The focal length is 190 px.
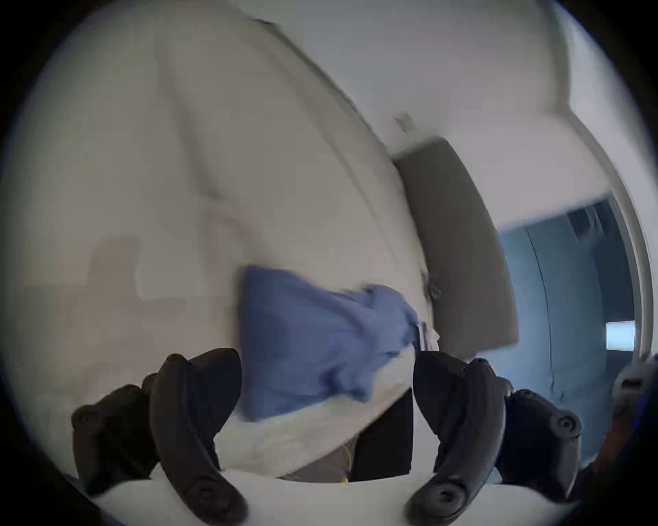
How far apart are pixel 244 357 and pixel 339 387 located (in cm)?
12.5

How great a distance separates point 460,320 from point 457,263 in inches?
12.59

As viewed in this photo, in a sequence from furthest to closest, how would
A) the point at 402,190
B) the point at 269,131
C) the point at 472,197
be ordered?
the point at 402,190, the point at 472,197, the point at 269,131

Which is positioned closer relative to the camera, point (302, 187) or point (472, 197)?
point (302, 187)

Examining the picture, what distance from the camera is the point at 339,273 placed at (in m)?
0.320

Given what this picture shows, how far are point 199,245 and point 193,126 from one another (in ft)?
0.495

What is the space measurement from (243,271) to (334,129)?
53.3 centimetres

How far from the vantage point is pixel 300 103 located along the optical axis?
38.0cm

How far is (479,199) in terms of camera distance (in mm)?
938

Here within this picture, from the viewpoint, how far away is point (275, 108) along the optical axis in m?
0.291

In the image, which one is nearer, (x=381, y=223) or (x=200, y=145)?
(x=200, y=145)

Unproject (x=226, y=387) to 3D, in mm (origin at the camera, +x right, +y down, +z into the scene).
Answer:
(-48, 58, 71)

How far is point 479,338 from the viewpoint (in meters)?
0.776

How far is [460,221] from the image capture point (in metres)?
0.998

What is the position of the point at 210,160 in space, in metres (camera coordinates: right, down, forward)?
(-0.133, -0.116, 0.171)

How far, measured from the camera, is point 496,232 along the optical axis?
2.750 feet

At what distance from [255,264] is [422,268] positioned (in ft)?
3.301

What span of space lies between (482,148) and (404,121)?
2.142 ft

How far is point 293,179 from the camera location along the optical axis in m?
0.286

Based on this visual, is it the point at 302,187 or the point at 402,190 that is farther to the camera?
the point at 402,190

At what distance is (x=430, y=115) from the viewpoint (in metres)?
1.003

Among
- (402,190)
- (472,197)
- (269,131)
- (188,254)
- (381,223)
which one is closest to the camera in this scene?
(188,254)

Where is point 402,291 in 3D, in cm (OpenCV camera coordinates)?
(23.9, 9.0, 60.2)
